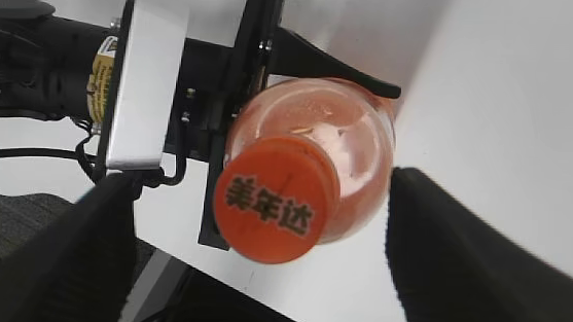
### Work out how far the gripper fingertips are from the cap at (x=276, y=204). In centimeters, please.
0.4 cm

